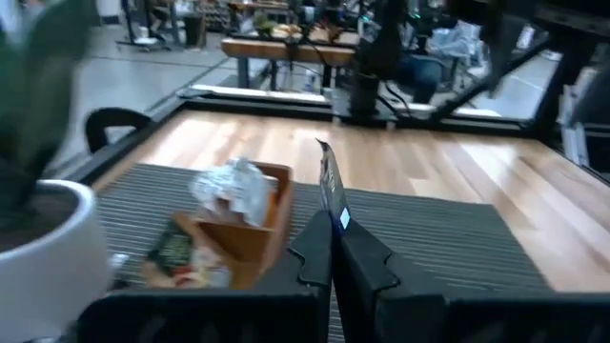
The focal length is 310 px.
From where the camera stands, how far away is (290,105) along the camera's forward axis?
0.66m

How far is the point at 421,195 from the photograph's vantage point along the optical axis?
0.41 m

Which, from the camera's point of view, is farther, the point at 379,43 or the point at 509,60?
the point at 379,43

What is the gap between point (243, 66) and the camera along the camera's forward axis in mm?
1564

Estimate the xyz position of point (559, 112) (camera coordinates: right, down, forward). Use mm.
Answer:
(481, -118, 581)

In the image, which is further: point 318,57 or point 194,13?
point 194,13

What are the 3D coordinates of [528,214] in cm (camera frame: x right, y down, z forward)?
(28.0, 5.1, 38.7)

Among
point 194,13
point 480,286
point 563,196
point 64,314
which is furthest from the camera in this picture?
point 194,13

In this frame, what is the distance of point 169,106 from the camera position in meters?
0.59

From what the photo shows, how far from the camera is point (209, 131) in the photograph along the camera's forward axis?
0.54m

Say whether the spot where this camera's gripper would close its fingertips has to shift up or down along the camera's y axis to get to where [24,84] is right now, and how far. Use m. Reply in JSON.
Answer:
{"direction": "up", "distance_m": 0.063}

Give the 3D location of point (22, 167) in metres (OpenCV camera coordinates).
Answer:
(-0.172, -0.004, 0.184)

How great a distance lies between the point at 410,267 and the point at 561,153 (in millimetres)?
668

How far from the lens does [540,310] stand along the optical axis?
3.4 centimetres

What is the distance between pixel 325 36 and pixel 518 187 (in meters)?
1.55

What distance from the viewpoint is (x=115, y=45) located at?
4391 mm

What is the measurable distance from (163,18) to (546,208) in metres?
5.26

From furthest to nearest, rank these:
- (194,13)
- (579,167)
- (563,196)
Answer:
(194,13), (579,167), (563,196)

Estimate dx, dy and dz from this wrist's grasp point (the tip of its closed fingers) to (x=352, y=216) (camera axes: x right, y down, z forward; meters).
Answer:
(0.042, 0.030, 0.248)

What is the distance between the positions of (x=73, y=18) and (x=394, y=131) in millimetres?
542

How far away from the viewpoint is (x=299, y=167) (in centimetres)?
45.1

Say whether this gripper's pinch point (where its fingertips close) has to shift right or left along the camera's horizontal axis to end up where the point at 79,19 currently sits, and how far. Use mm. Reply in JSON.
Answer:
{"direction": "left", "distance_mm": 115}

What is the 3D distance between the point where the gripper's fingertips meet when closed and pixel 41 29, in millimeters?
152

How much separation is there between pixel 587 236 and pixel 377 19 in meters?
0.43

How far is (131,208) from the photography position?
341 millimetres

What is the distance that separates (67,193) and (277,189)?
6.89 inches

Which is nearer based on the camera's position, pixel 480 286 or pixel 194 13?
pixel 480 286
